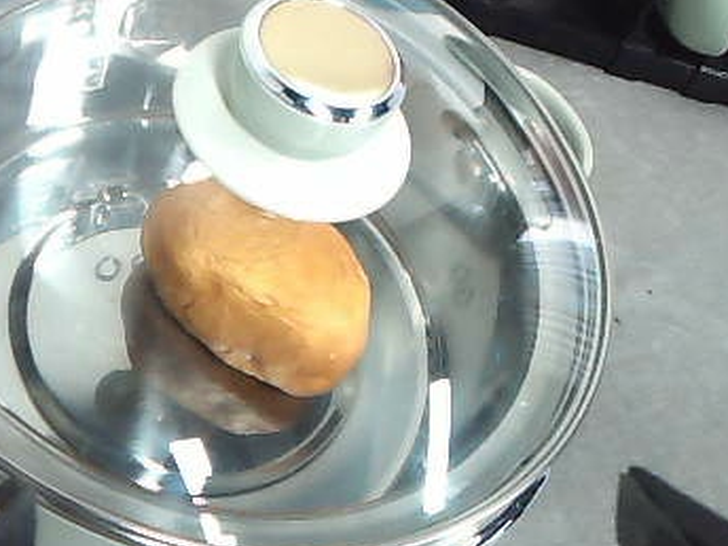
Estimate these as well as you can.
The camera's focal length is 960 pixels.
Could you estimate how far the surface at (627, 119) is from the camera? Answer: Approx. 62.5 centimeters.
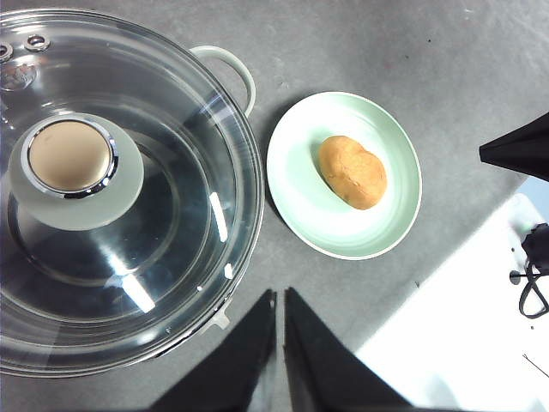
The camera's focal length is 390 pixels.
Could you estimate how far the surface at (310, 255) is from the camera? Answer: Approx. 45.3 centimeters.
